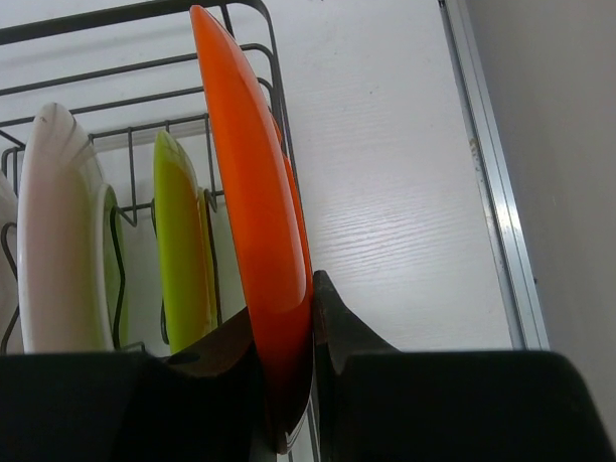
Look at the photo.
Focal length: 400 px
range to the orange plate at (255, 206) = 8.7 centimetres
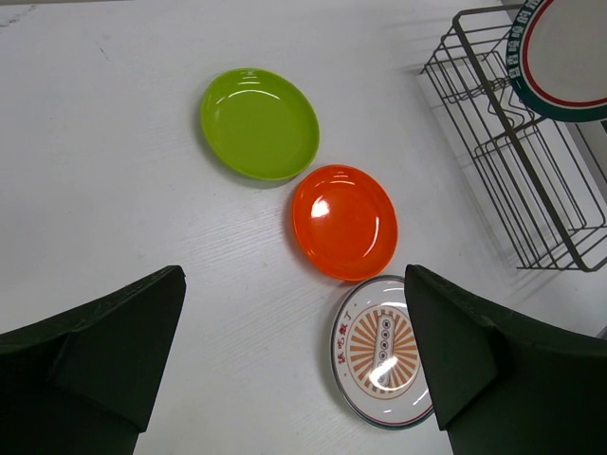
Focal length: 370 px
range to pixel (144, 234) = 37.8 centimetres
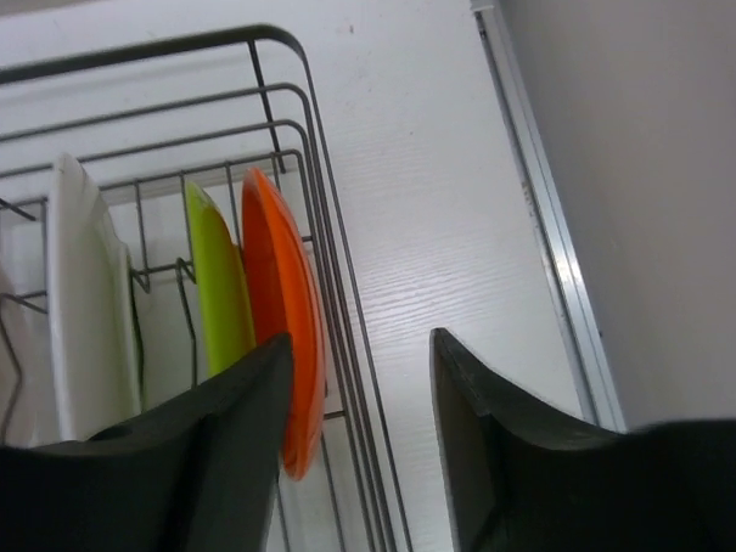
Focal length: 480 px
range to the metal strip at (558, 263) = 33.3 centimetres
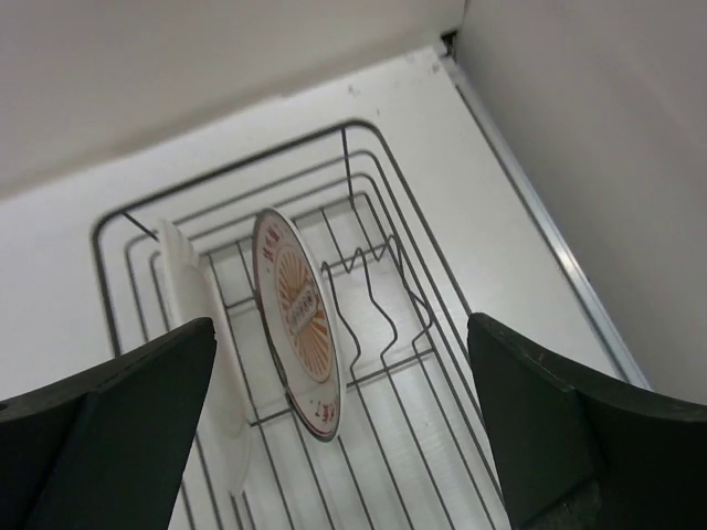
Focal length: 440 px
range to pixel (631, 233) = 38.2 centimetres
